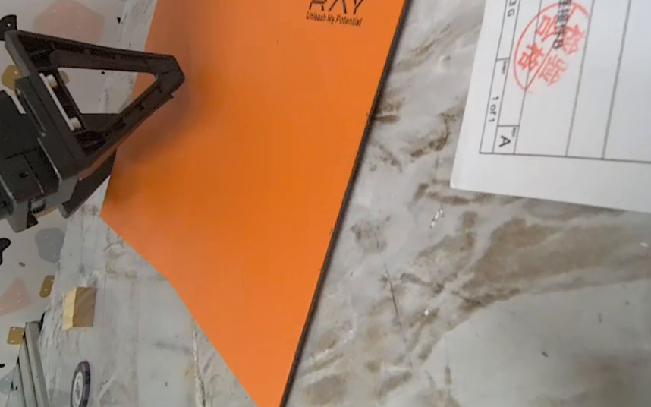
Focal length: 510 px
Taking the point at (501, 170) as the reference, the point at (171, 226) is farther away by 7.0 inches.
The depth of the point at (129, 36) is 19.2 inches.
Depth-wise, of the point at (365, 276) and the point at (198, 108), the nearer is the point at (365, 276).
